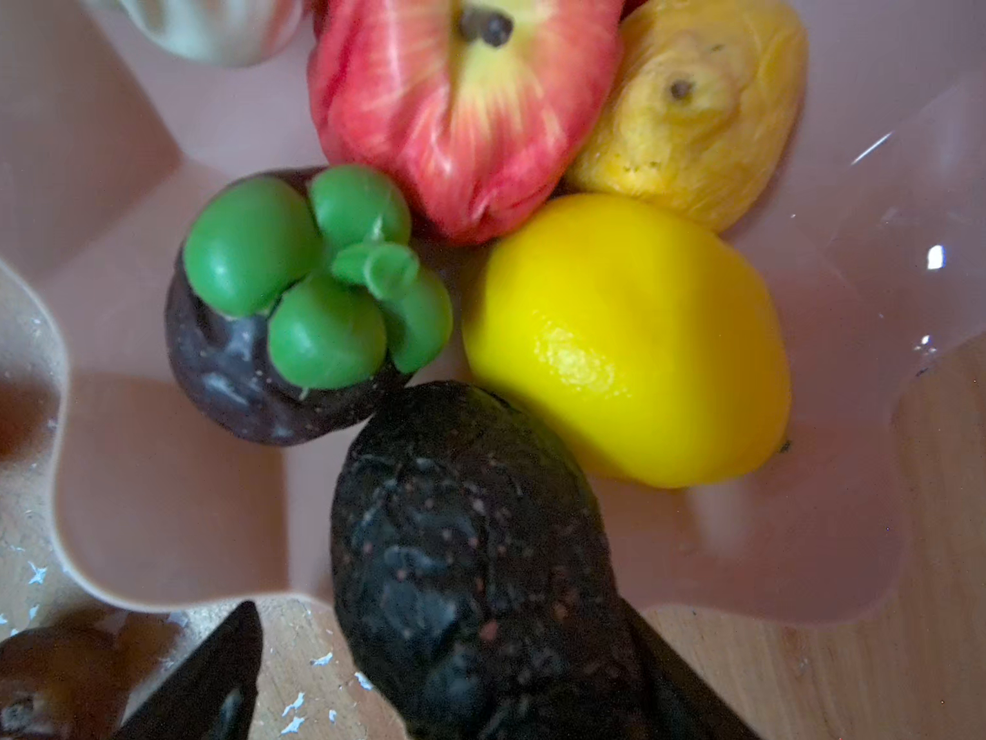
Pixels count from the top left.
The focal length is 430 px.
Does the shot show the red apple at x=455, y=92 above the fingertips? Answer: yes
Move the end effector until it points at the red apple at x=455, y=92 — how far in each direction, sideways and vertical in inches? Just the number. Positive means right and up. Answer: [0.1, 3.8]
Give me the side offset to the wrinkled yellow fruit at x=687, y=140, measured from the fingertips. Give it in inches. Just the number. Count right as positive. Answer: 2.2
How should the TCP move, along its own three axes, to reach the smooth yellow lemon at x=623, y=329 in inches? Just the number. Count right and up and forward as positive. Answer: [1.5, 2.2, 0.9]
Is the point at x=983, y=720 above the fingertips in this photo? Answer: no
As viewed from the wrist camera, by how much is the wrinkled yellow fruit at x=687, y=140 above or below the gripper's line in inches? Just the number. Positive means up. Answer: 3.5
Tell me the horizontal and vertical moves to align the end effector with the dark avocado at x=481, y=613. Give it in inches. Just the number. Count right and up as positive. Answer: [0.3, 1.3]
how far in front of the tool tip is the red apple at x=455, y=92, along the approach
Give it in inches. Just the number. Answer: 1.3
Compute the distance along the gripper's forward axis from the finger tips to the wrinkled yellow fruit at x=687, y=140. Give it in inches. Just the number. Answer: 1.9
